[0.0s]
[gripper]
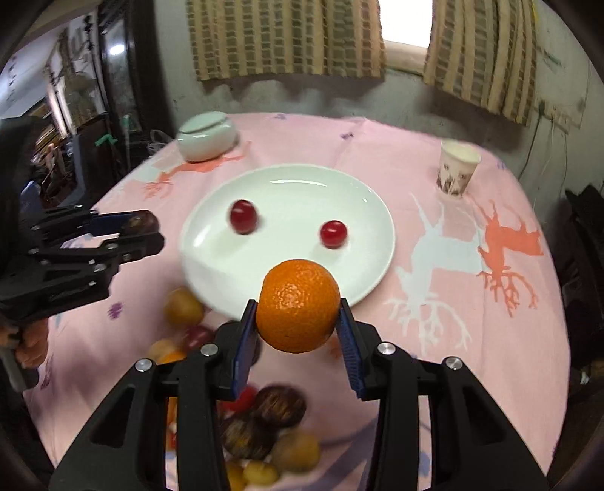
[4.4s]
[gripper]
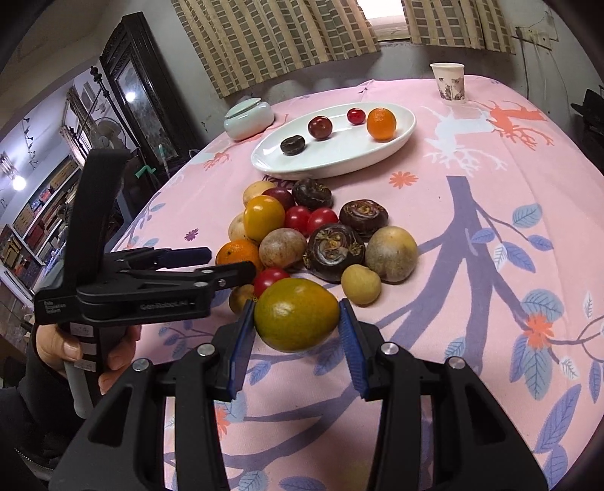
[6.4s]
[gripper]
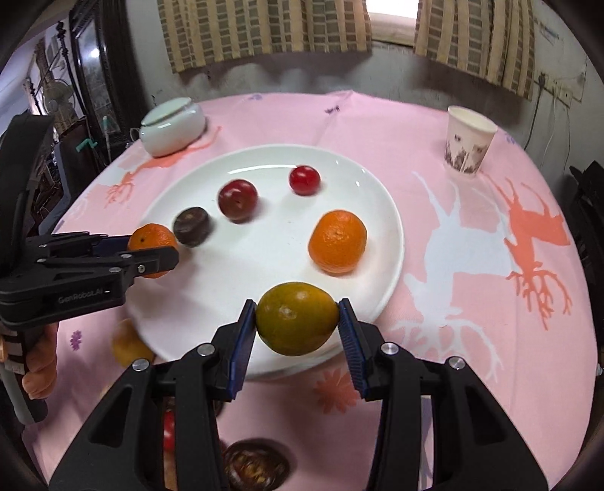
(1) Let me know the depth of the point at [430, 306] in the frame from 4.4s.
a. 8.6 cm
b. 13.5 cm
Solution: b
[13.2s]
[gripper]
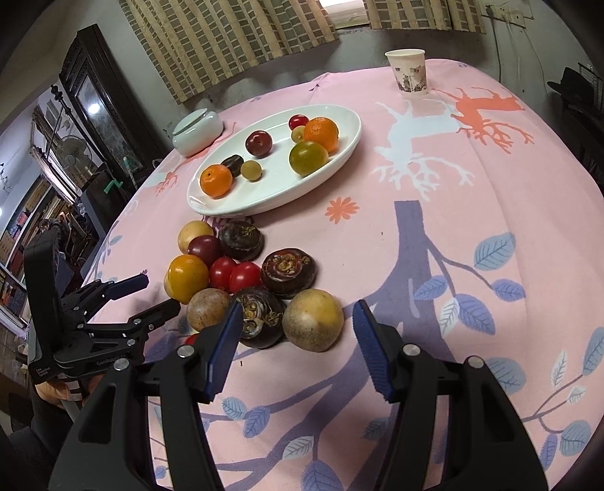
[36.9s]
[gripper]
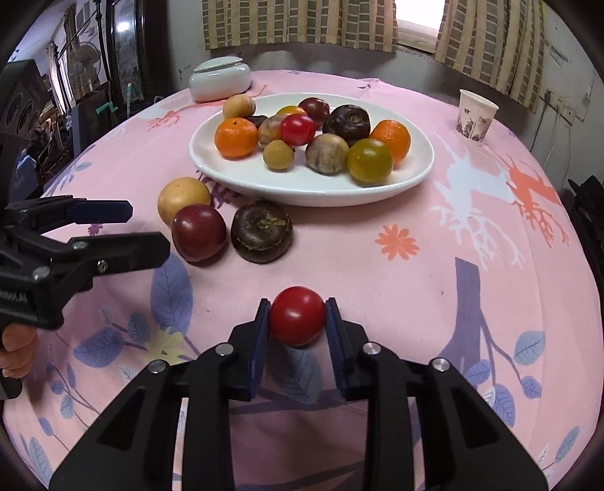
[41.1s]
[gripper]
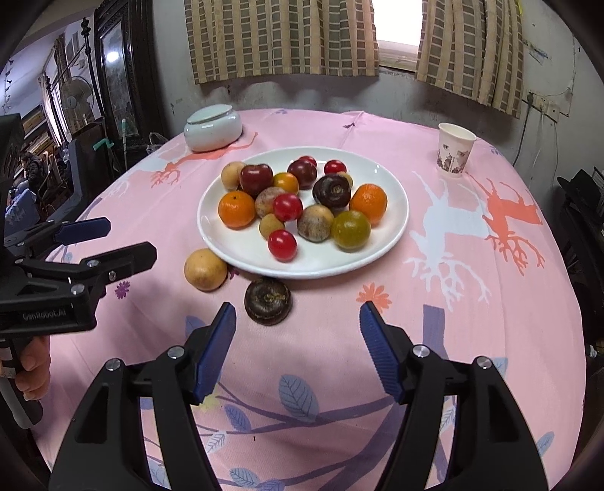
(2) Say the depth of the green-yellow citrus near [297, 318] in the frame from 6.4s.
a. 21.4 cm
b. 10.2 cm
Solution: b
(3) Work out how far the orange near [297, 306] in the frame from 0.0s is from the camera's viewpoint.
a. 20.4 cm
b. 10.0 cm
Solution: b
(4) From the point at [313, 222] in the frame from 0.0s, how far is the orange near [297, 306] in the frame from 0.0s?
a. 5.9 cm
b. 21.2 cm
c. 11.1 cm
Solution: b
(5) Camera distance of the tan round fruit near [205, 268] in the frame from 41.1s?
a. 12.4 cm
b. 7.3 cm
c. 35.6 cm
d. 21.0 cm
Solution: d
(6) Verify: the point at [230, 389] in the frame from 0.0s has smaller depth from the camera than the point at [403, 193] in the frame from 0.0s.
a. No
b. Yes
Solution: b
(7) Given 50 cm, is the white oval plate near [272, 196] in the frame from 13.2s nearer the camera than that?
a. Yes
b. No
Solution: a
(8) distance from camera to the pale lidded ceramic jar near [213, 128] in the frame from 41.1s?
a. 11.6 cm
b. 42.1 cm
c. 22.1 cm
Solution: b
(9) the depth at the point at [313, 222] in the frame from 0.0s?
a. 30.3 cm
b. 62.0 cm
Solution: a
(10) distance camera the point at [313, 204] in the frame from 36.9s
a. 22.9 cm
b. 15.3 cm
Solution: b
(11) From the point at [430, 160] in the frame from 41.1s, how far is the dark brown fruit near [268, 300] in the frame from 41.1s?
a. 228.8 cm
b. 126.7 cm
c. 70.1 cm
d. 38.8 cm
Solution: d
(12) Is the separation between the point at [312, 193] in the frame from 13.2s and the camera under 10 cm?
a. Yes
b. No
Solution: b
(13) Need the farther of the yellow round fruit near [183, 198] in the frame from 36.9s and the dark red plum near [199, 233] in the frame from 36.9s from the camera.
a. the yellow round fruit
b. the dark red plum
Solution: a
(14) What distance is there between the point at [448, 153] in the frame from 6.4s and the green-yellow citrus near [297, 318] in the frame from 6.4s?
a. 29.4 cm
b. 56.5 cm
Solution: a
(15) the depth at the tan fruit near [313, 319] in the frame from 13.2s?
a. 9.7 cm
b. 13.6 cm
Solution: b
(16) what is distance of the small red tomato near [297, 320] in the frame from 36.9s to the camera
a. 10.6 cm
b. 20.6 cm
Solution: a
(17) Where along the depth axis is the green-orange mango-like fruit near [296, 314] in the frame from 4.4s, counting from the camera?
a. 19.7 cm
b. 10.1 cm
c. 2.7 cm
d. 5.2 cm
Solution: b
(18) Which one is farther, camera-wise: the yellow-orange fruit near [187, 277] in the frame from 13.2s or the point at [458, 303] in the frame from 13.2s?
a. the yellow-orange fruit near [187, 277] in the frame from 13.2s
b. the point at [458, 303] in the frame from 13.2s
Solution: a
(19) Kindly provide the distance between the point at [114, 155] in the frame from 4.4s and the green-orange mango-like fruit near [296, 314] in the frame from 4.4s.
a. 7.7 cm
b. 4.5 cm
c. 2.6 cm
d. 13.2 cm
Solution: d
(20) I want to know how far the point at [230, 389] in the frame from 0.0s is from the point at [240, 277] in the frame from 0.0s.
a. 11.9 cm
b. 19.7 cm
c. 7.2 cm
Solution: b
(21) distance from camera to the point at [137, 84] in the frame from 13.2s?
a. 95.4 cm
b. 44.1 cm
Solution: a
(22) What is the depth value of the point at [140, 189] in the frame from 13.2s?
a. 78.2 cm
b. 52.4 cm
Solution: b
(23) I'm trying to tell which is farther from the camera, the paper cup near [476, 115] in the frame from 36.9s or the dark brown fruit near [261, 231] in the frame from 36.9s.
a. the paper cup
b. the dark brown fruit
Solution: a
